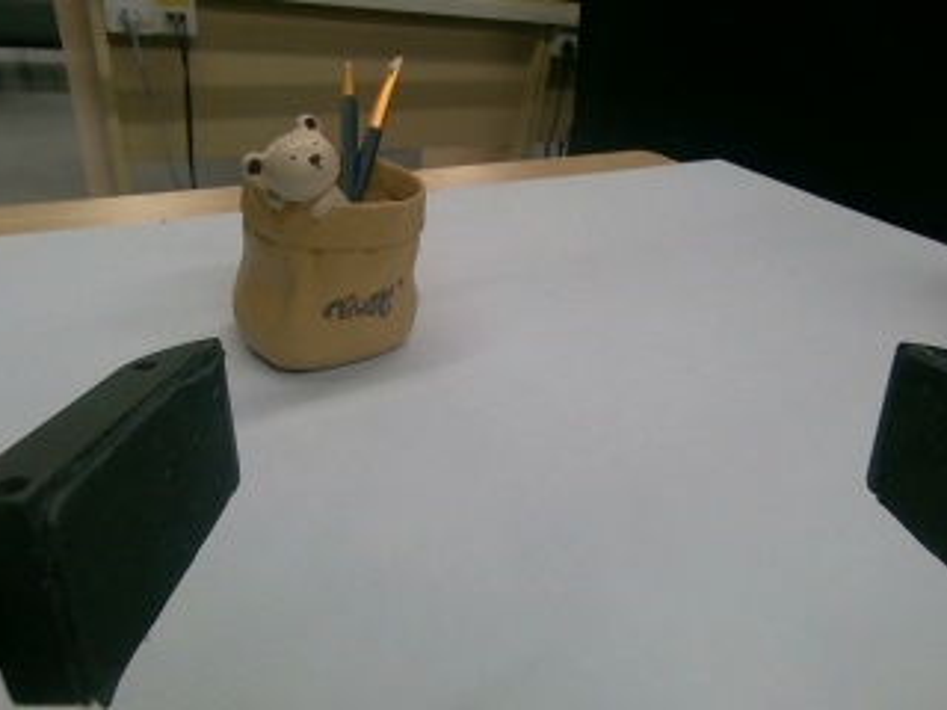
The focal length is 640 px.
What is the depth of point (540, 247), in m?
0.443
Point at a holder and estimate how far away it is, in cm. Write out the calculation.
Pixel: (329, 264)
Edge pixels: (240, 207), (423, 219)
Apparent size = √((423 - 240)² + (219 - 207)²) = 183 px
Real size ≈ 7.4 cm
Distance = focal length × real size / apparent size = 640 × 7.4 / 183 = 25.9 cm
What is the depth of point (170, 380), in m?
0.077
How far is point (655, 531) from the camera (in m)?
0.233
